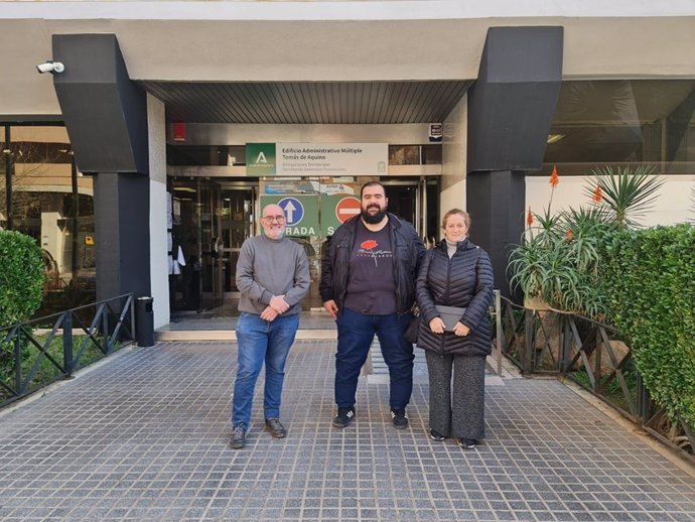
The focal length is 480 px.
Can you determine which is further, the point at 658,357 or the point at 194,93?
the point at 194,93

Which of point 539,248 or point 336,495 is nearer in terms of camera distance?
point 336,495

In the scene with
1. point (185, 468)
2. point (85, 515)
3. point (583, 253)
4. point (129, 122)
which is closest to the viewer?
point (85, 515)

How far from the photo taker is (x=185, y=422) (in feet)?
13.4

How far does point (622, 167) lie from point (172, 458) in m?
7.26

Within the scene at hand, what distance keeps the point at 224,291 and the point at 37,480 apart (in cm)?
720

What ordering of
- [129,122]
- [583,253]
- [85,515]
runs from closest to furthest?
[85,515]
[583,253]
[129,122]

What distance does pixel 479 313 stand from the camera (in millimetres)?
3422

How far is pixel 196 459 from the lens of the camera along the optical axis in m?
3.42

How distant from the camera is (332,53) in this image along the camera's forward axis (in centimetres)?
647

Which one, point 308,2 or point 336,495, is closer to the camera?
point 336,495

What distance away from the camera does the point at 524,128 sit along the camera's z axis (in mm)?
6402

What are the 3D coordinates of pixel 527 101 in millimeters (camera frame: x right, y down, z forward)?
(2350, -2087, 6262)

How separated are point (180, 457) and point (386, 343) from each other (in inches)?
68.5

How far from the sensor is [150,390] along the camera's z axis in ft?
16.3

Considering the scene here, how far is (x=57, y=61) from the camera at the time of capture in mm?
6254

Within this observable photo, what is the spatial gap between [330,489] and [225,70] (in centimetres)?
571

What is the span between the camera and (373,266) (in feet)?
12.4

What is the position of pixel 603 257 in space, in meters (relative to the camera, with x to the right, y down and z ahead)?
(2.42, -0.03, 4.52)

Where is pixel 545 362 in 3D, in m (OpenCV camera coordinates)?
(2.37, 1.21, 5.75)

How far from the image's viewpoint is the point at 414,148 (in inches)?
362

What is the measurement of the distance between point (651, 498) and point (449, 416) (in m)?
1.34

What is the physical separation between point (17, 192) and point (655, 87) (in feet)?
34.1
